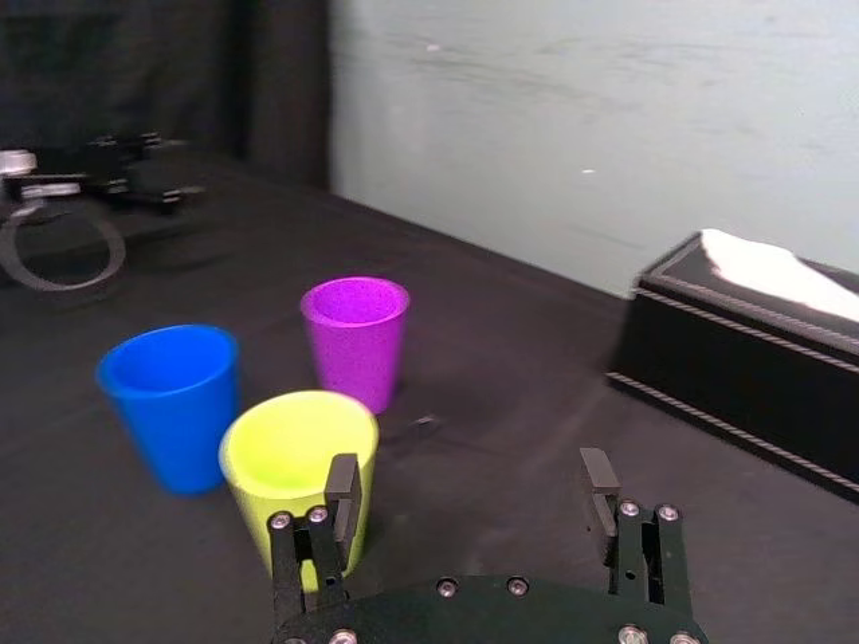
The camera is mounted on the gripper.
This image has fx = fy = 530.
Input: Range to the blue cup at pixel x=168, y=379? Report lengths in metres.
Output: 0.309 metres
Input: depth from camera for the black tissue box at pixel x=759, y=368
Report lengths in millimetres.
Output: 327 millimetres
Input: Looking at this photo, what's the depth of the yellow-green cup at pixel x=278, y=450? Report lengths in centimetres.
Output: 25.6 centimetres
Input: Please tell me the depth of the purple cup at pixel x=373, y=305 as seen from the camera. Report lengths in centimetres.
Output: 37.0 centimetres
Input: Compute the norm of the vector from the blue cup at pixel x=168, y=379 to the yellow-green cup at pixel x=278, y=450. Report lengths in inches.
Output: 3.9 inches
